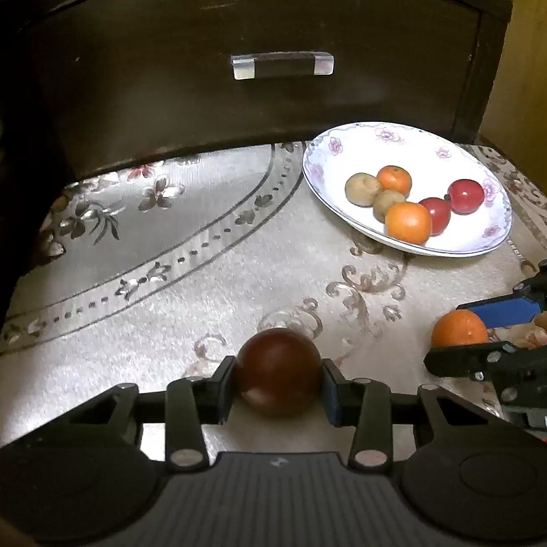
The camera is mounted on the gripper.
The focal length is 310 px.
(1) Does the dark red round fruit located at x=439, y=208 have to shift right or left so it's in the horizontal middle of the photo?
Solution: left
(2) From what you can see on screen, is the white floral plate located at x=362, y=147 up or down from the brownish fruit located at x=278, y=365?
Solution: up
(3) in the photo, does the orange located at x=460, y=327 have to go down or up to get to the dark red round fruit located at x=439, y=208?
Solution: up
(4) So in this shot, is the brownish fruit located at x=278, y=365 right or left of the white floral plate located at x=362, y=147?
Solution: left
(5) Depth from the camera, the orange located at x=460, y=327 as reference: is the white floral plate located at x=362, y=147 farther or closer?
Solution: farther
